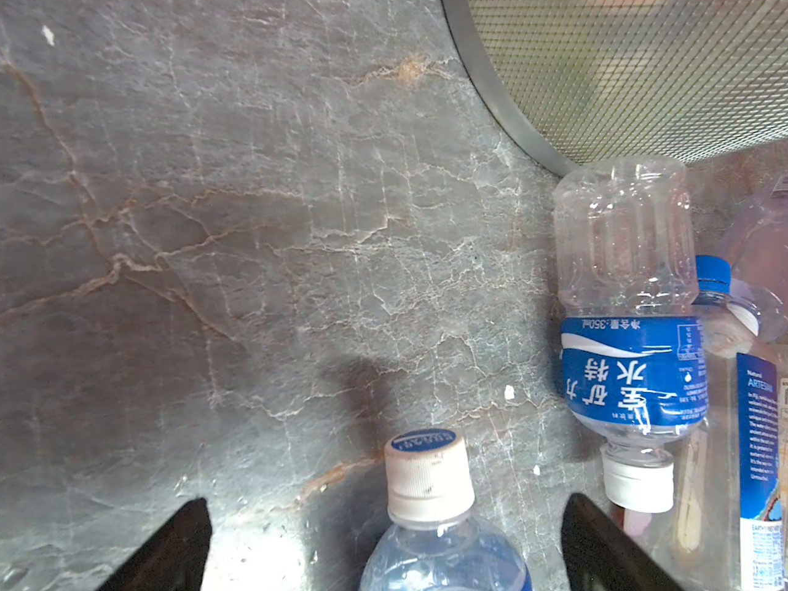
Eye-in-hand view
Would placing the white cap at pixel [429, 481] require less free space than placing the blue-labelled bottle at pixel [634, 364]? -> Yes
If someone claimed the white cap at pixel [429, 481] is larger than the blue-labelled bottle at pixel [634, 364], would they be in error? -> Yes
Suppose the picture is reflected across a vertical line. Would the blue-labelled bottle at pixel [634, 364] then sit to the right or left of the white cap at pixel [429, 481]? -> Left
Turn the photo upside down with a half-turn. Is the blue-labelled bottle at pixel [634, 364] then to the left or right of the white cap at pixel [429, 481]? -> Left
